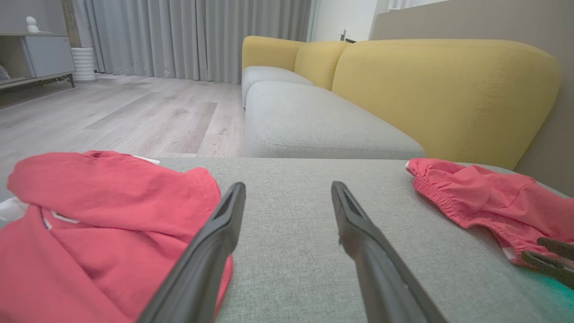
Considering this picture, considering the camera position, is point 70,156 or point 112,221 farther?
point 70,156

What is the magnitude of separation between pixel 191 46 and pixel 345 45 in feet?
8.016

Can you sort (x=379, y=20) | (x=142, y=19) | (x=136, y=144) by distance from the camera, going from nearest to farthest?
(x=136, y=144) → (x=379, y=20) → (x=142, y=19)

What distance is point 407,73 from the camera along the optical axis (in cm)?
87.5

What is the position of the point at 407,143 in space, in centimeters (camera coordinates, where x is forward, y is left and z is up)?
(68.1, -37.5, 8.9)

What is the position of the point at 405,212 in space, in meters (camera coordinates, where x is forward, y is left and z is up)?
(0.286, -0.155, -0.053)

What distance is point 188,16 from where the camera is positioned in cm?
282.6

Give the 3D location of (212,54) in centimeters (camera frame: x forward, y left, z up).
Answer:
(311.1, 106.7, 168.4)

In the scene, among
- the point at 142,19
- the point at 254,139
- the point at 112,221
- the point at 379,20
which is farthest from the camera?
the point at 142,19

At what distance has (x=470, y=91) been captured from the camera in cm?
62.9

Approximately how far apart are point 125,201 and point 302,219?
6.88 inches

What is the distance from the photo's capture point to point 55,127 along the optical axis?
49.81 inches

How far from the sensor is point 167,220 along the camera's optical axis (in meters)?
0.192

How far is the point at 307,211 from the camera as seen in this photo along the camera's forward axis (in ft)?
0.872

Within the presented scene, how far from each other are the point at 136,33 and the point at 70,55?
3.521 ft

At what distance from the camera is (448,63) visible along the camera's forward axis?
27.81 inches

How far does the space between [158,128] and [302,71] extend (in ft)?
4.910

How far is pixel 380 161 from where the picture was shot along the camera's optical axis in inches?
18.56

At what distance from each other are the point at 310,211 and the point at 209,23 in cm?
353.8

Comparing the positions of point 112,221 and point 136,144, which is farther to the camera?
point 136,144

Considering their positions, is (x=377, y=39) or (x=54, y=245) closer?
(x=54, y=245)

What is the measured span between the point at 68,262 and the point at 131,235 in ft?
0.133

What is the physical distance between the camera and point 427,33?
1154 mm
